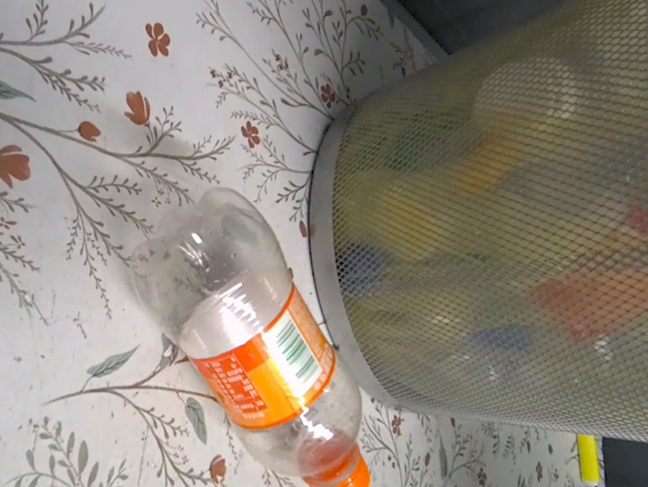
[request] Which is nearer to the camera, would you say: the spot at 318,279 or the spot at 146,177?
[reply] spot at 146,177
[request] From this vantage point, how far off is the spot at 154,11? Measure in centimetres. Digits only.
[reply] 27.6
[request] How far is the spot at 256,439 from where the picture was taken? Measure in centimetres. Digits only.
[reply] 24.5
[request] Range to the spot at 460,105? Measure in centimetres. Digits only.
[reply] 32.6
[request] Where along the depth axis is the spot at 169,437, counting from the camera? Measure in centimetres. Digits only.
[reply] 24.3
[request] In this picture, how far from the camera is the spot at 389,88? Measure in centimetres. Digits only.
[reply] 38.3
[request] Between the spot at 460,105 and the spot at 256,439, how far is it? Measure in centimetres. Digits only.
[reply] 19.4
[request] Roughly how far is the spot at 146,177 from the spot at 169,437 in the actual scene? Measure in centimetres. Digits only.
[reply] 11.6
